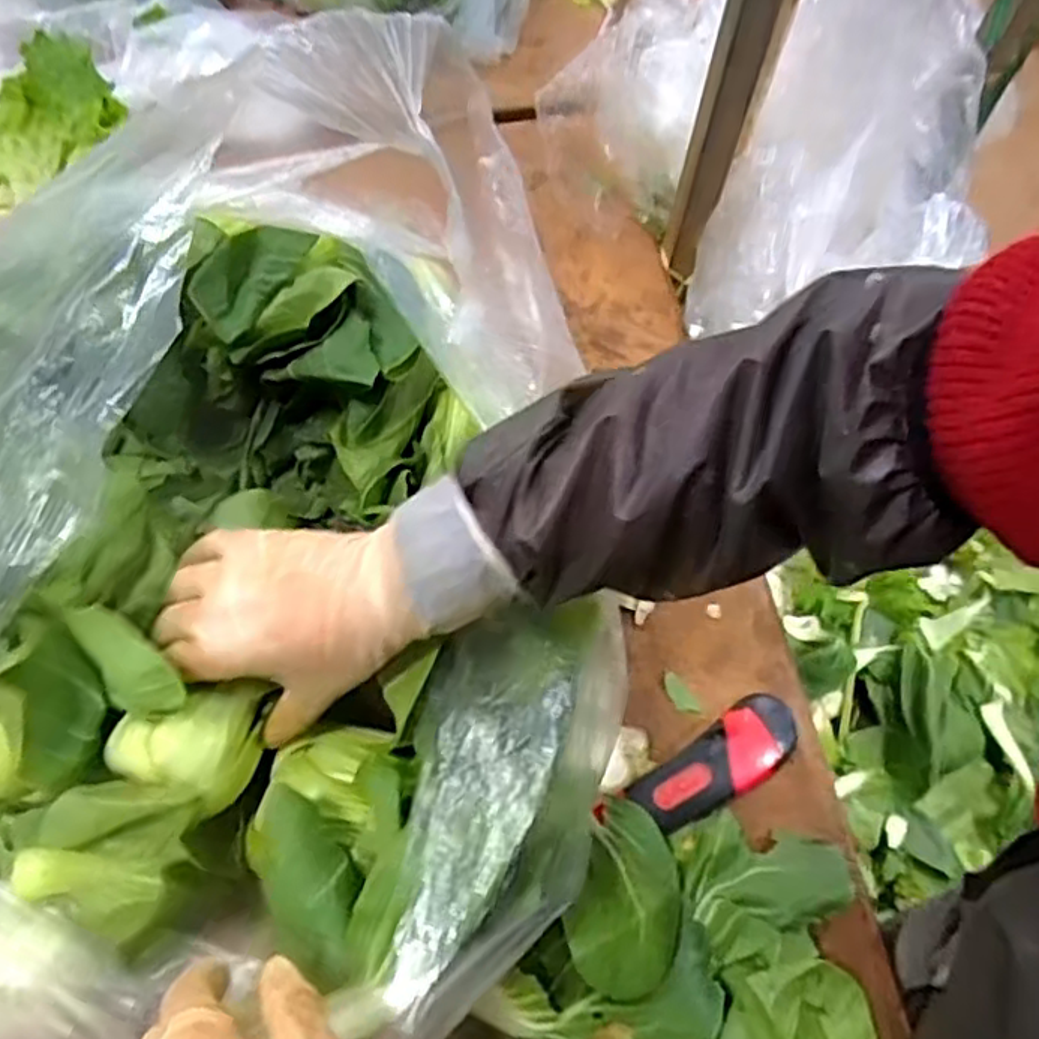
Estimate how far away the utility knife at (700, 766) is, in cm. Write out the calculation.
Edges: (650, 818), (792, 711)
Actual size across the line of sight: about 10.0 cm
Apparent size = sqrt((792 - 650)^2 + (818 - 711)^2) = 178 px
Focal length: about 850 px
Depth = focal length * actual size / apparent size = 850 * 10.0 / 178 = 47.8 cm
